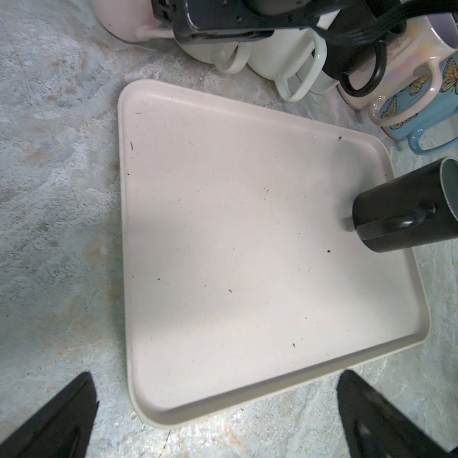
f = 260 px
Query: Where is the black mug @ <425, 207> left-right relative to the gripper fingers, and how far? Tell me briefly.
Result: Roughly 211 mm right for the black mug @ <425, 207>.
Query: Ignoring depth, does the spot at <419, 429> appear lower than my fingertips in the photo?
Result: Yes.
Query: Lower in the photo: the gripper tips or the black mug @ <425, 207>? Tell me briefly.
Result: The gripper tips are lower in the photo.
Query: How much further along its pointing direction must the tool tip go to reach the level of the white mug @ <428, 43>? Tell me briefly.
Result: Around 291 mm forward.
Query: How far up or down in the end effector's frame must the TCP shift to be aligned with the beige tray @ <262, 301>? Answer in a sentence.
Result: For the arm to point straight at the beige tray @ <262, 301>, its up/down shift in the gripper's frame is 75 mm down.
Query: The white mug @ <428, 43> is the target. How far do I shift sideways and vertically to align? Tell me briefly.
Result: 248 mm right and 140 mm up in the gripper's frame.
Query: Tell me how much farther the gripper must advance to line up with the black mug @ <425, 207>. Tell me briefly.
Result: 175 mm along the approach axis.
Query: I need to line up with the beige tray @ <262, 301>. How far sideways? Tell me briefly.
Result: Probably 48 mm right.
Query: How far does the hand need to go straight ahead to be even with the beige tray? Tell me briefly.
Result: About 132 mm along the axis.
